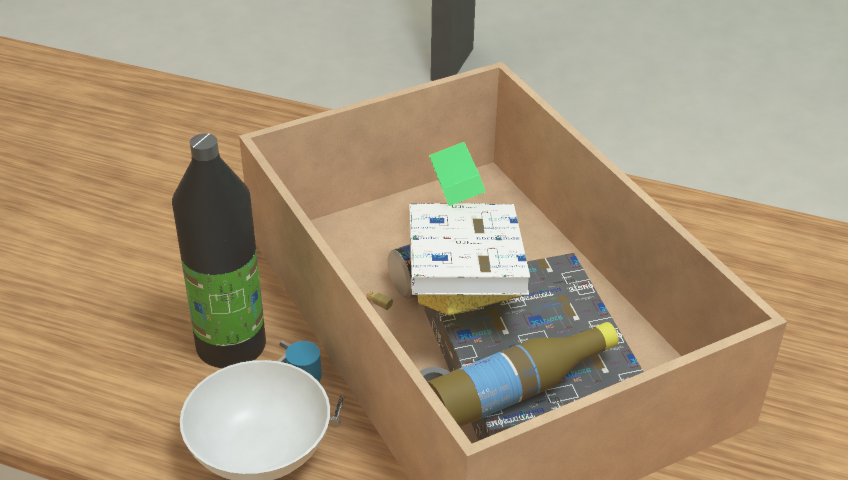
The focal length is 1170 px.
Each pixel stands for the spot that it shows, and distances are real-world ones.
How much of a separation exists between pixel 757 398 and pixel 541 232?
0.419 meters

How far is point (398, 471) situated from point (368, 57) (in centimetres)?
258.2

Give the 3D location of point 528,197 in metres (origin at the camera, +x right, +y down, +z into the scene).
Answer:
(0.152, -0.062, 1.702)

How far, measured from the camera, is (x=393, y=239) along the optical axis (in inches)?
64.15

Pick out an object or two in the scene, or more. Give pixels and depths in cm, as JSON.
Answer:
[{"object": "bowl", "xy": [255, 420], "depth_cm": 137.3}, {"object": "book", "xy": [466, 250], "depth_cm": 139.4}]

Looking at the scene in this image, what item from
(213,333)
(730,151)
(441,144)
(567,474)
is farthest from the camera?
(730,151)

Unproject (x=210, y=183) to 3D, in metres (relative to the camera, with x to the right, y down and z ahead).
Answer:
(-0.234, -0.062, 1.284)

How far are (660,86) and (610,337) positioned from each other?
242.8cm

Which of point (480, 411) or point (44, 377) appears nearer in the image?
point (480, 411)

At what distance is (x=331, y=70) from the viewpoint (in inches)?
145.55

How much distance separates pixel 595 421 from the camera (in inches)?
47.29

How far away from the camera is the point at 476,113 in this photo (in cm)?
169.3

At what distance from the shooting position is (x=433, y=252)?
1.388 metres

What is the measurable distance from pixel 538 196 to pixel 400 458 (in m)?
0.506

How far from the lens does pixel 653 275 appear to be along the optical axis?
146.4 centimetres

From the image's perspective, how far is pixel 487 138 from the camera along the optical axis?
68.27 inches

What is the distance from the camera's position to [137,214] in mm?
1670

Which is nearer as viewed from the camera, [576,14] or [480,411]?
[480,411]
